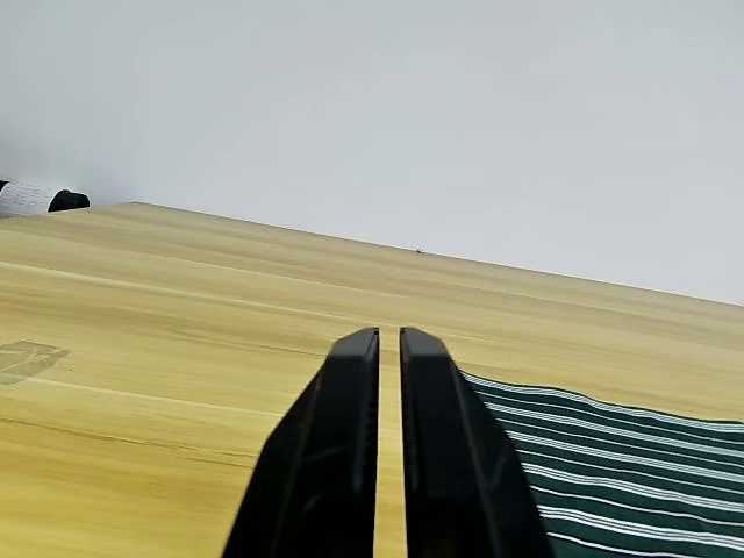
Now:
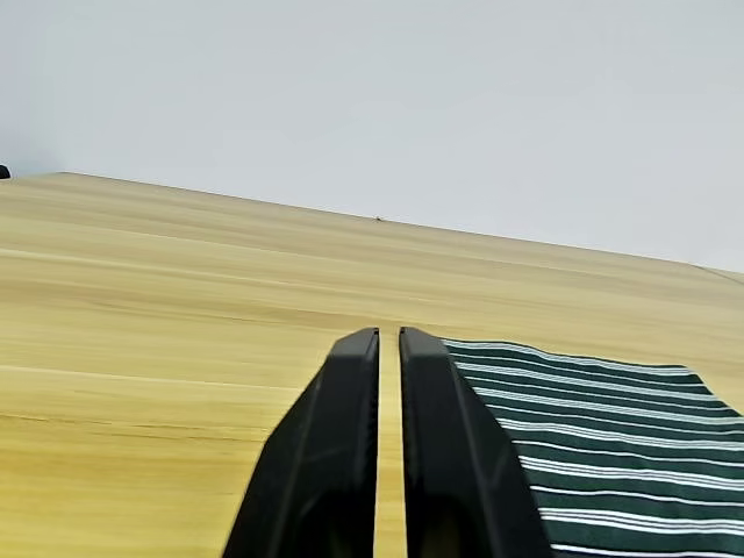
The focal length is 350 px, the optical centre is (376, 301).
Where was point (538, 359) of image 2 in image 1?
[589, 408]
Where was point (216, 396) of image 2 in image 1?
hidden
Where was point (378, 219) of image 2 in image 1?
[418, 251]
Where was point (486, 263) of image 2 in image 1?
[529, 300]
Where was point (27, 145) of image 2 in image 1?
[106, 178]
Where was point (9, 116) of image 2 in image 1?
[93, 151]
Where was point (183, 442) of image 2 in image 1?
hidden
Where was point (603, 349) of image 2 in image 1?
[659, 400]
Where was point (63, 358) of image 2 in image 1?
[145, 381]
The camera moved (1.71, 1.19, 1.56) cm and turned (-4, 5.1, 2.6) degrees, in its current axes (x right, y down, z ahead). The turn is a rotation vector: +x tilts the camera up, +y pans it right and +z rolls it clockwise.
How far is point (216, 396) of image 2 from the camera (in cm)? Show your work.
In image 1: hidden, so can't triangulate
Estimated depth ≈ 23.0 cm
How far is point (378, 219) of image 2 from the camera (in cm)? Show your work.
In image 1: (418, 251)
Lens distortion: small
Without the rotation = (418, 251) rotated by (4, -5.1, -2.6) degrees = (384, 225)
Shift in x = 384 − 378 = 6 px, too small to triangulate
Estimated depth ≈ 75.2 cm
